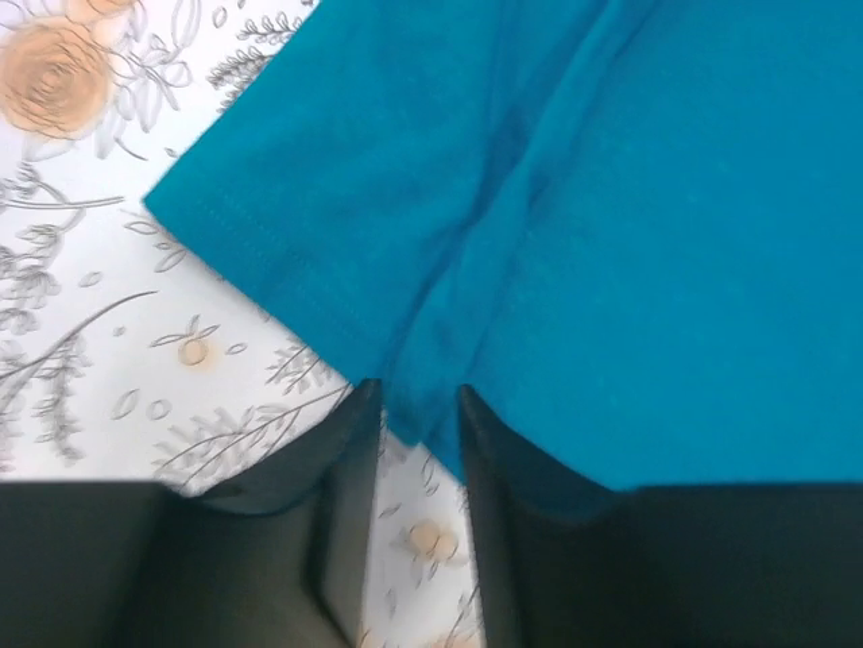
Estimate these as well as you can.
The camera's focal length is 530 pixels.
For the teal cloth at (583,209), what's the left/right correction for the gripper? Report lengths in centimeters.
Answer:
Maybe 5 centimeters to the right.
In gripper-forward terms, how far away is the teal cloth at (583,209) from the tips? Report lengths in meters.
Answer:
0.06 meters more.
